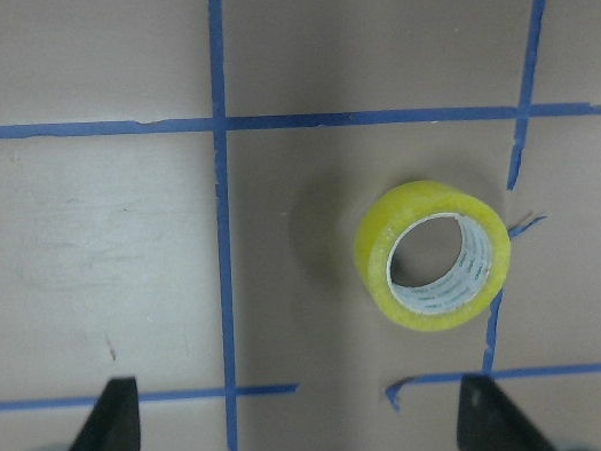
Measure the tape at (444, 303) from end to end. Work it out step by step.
Physical size ~ 11.9 cm
Endpoints: (361, 225), (499, 290)
Apparent size = sqrt((499 - 361)**2 + (290 - 225)**2) = 153 px
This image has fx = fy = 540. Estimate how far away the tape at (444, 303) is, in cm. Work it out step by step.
Distance = focal length * physical size / apparent size = 540 * 11.9 / 153 = 42.0 cm
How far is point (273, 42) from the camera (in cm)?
39.1
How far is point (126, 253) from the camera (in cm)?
43.8
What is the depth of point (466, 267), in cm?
44.4
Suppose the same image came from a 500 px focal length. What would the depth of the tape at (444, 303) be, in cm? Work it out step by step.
Distance = focal length * physical size / apparent size = 500 * 11.9 / 153 = 38.9 cm
